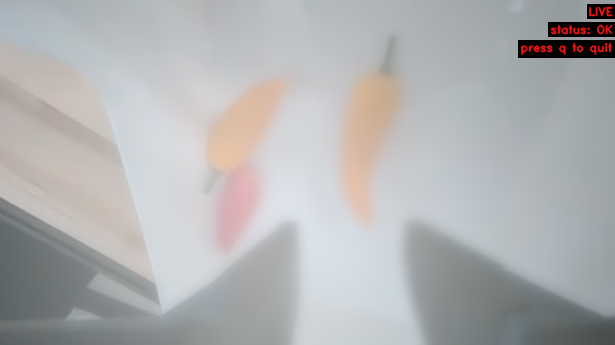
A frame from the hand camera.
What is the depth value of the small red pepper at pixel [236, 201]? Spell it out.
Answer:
Eighteen centimetres
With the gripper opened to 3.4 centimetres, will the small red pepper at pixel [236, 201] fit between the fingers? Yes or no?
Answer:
Yes
